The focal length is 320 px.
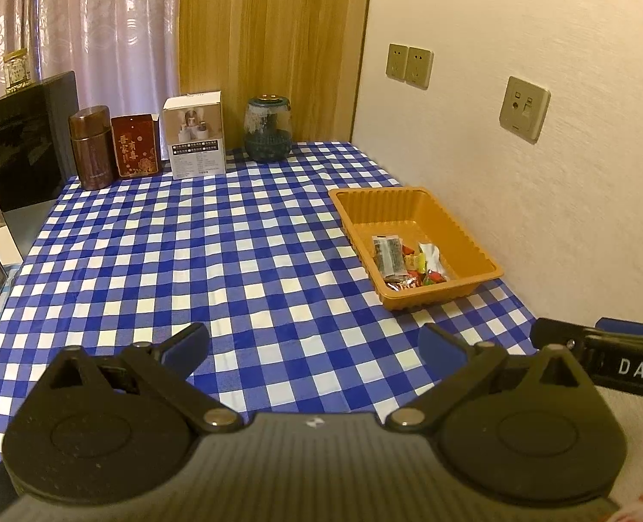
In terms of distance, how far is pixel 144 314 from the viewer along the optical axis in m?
0.408

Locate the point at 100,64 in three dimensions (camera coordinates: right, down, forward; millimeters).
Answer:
(-1120, -988, 1097)

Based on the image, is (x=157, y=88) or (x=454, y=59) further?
(x=157, y=88)

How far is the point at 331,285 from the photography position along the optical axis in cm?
49.0

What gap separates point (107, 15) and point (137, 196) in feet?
4.140

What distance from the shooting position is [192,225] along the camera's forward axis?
58.1 cm

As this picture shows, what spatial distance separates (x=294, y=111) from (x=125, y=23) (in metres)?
1.149

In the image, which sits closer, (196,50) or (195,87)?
(196,50)

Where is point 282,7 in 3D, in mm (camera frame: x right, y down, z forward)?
(-97, -661, 638)

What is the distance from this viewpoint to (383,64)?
0.727m

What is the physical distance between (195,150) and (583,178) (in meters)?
0.776

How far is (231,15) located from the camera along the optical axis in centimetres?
60.8

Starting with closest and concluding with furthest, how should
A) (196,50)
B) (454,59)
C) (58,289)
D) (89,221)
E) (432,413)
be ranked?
(432,413)
(58,289)
(454,59)
(89,221)
(196,50)

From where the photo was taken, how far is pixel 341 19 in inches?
27.86

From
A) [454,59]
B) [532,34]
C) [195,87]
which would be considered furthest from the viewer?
[195,87]

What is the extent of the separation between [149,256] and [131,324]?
0.153 m

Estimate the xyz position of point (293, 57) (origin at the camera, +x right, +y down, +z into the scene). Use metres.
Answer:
(-0.074, -0.555, 0.746)

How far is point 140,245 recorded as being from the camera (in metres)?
0.517

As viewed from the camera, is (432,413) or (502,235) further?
(502,235)

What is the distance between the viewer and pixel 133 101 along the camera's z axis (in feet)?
4.302

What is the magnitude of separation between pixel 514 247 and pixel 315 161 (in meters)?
0.552

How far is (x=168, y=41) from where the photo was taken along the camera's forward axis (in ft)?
3.827

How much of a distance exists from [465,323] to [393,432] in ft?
1.443
